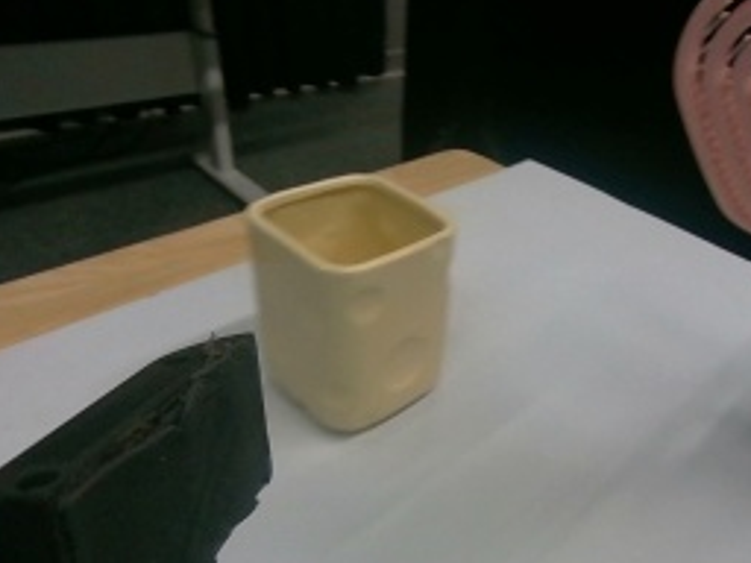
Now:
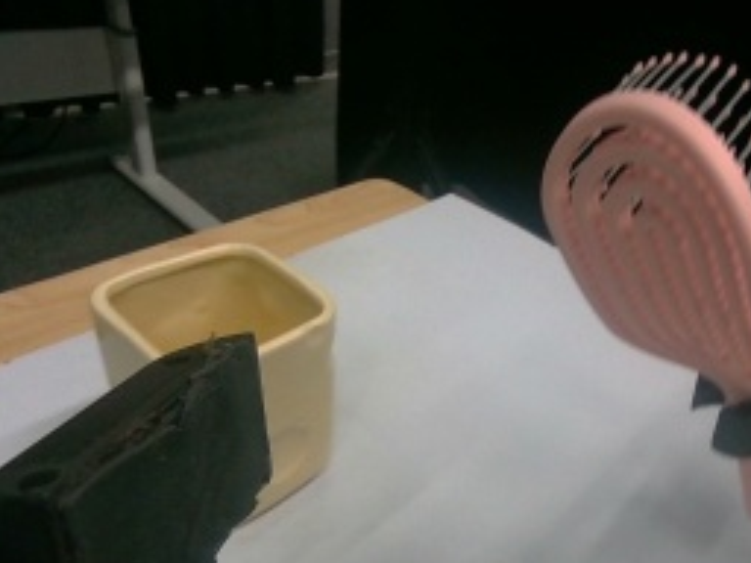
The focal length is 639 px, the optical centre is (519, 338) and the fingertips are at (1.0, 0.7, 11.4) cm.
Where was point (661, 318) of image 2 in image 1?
out of view
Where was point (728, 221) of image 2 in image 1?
out of view
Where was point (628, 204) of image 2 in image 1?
out of view
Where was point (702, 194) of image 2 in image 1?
out of view
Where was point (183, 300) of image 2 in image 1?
[317, 224]
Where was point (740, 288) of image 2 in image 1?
out of view
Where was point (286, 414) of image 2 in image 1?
[406, 324]
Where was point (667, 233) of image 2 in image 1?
out of view
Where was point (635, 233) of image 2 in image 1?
out of view
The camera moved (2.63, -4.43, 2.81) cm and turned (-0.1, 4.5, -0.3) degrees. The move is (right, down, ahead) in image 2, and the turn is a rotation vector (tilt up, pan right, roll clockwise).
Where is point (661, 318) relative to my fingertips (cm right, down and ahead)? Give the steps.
Same point in image 1: out of view, so can't triangulate
Depth by eye ≈ 20.2 cm
Right of the camera = (x - centre x) * depth / focal length = (661 - 519) * 20.2 / 639 = 4.5 cm
Down from the camera = (y - centre y) * depth / focal length = (318 - 338) * 20.2 / 639 = -0.6 cm
From the fingertips = (right, down, depth) - fingertips = (4.5, -0.6, 20.2) - (1.0, 0.7, 11.4) = (3.5, -1.3, 8.8) cm
Would the fingertips close on that exact spot? no
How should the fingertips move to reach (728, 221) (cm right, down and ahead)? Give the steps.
Same point in image 1: out of view, so can't triangulate
Depth by eye ≈ 14.8 cm
Right of the camera = (x - centre x) * depth / focal length = (728 - 519) * 14.8 / 639 = 4.8 cm
Down from the camera = (y - centre y) * depth / focal length = (221 - 338) * 14.8 / 639 = -2.7 cm
From the fingertips = (right, down, depth) - fingertips = (4.8, -2.7, 14.8) - (1.0, 0.7, 11.4) = (3.8, -3.4, 3.4) cm
Would the fingertips close on that exact spot? no
